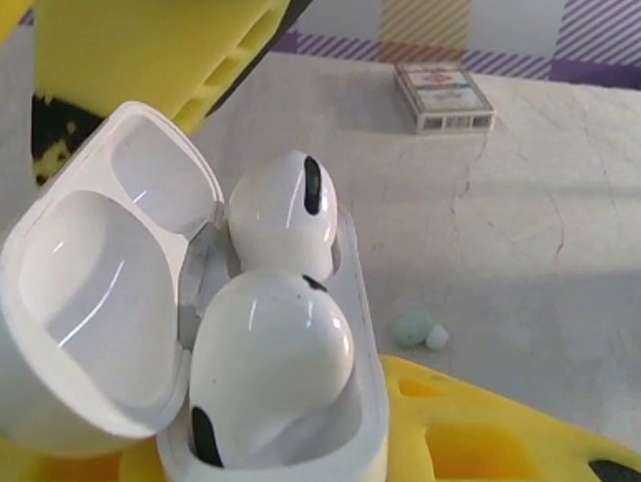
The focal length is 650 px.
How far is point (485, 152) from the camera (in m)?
0.481
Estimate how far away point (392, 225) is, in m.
0.411
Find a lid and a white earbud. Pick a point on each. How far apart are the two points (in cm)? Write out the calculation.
Lid: at (68, 354), depth ≈ 5.3 cm
White earbud: at (273, 348), depth ≈ 5.9 cm
Offset in the image plane ≈ 1.7 cm
Depth offset = 5.9 − 5.3 = 0.6 cm
Total distance = √(offset in the image plane² + depth offset²) = √(1.7² + 0.6²) = 1.8 cm
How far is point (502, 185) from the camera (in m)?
0.446
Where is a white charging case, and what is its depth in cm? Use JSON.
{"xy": [77, 321], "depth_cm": 5.7}
